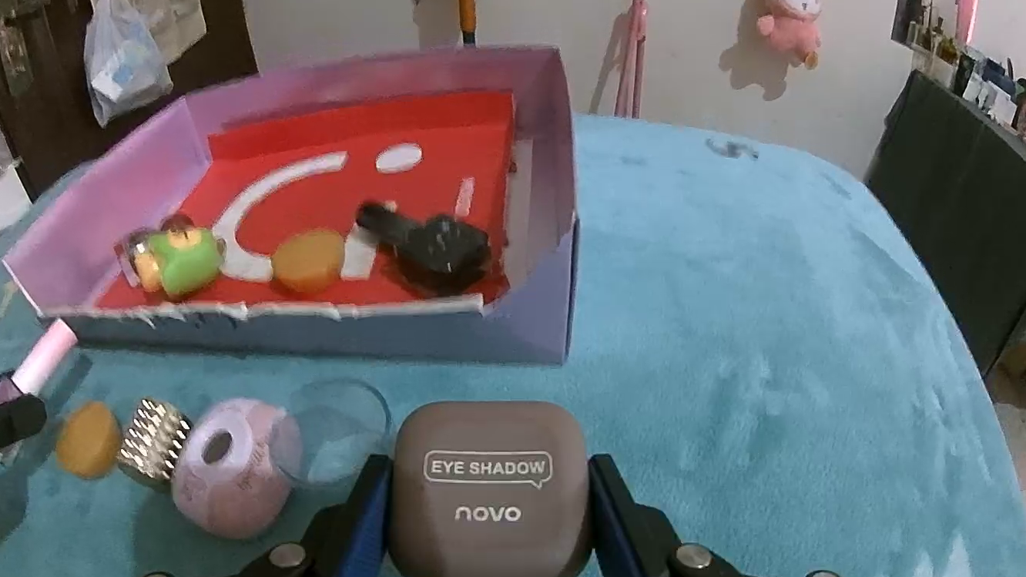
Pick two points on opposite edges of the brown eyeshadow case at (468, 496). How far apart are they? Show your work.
True size: about 4.7 cm
Edge pixels: (390, 496), (588, 496)
Size in pixels = 588 - 390 = 198 px
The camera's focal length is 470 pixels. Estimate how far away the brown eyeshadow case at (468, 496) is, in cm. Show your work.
Distance from the camera = focal length * true size / size in pixels = 470 * 4.7 / 198 = 11.2 cm
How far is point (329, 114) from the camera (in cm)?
31.1
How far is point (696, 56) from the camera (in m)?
0.909
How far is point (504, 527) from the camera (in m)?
0.101
